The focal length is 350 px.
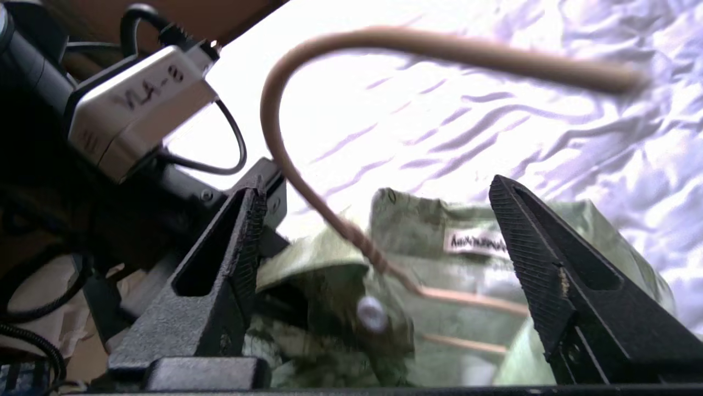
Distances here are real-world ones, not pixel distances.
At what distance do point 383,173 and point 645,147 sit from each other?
1.157 ft

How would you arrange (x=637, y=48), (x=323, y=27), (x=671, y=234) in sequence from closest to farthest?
(x=671, y=234), (x=637, y=48), (x=323, y=27)

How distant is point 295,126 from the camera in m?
0.579

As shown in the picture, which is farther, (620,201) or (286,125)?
(286,125)

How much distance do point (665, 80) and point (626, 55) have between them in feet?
0.200

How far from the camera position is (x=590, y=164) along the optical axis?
0.469 meters

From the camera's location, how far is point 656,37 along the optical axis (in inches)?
19.72

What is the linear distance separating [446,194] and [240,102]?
38.8cm

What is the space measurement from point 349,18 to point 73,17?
101.0 centimetres

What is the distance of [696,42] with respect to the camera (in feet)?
1.593

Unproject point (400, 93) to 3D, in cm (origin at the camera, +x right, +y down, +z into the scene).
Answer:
(7.7, -17.2, 56.1)

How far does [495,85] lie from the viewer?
0.534 m

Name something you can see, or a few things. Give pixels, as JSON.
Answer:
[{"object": "hanger", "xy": [285, 159]}]

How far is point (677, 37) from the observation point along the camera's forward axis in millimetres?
495

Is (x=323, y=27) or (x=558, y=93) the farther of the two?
(x=323, y=27)

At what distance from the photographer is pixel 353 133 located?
1.823 ft

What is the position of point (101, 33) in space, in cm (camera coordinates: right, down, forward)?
(-86.9, -58.2, 120.3)

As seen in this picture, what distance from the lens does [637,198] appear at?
446 mm
